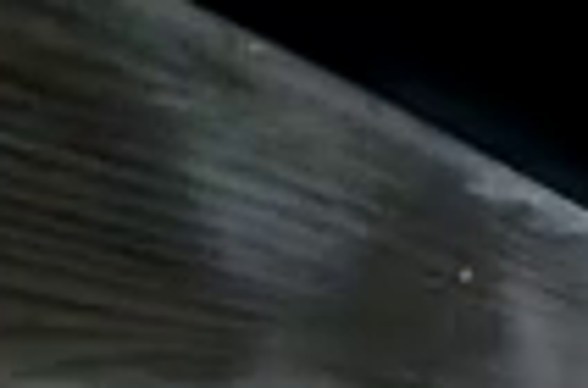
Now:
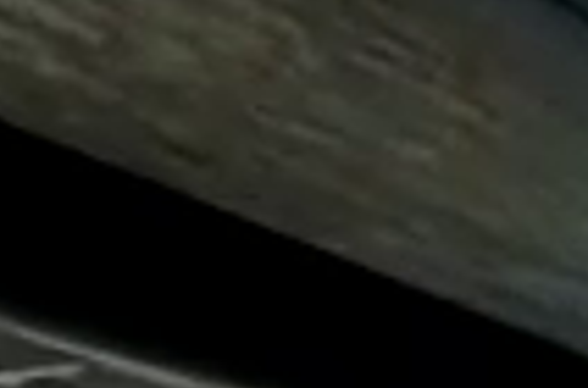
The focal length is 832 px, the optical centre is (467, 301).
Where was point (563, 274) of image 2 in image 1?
out of view
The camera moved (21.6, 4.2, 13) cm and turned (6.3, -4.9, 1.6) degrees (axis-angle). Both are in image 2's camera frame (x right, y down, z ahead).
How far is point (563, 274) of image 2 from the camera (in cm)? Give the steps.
Match in image 1: out of view, so can't triangulate
Depth: about 13.3 cm
